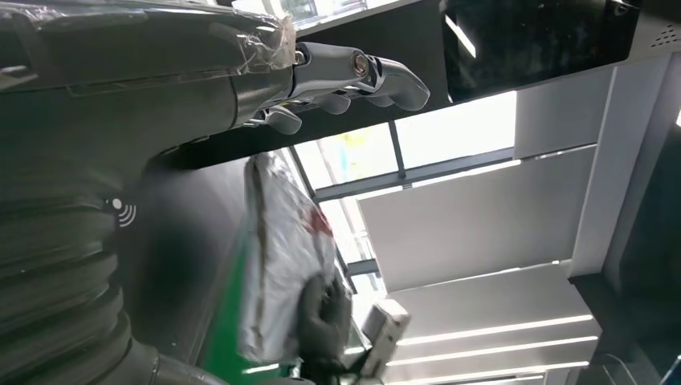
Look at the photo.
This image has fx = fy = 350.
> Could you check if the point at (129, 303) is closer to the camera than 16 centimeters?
Nope.
